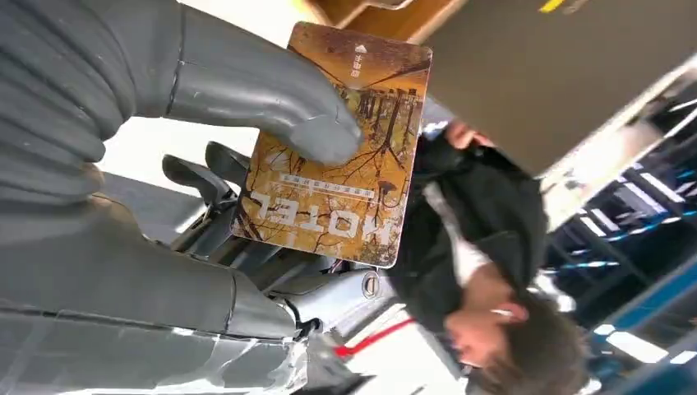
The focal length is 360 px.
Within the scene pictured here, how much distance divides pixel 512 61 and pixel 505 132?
0.086 m

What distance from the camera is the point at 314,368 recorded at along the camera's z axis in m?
1.234

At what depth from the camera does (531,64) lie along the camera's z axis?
343mm

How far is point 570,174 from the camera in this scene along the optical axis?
101.07 inches

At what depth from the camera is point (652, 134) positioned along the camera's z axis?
7.838ft

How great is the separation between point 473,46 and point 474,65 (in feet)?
0.095

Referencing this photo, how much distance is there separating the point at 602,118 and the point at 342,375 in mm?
1228

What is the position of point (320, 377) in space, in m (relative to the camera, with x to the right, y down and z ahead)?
(-0.096, 0.609, 1.217)

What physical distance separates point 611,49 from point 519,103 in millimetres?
84

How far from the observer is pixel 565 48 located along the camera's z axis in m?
0.332

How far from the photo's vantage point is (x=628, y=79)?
28.8cm

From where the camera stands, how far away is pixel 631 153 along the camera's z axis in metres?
2.416

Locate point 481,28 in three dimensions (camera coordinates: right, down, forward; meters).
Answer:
(0.149, -0.193, 0.399)

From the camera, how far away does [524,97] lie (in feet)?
1.087

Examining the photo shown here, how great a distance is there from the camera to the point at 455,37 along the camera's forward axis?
414 millimetres

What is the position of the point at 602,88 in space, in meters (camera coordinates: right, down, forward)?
(0.213, -0.094, 0.296)

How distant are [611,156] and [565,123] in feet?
8.959
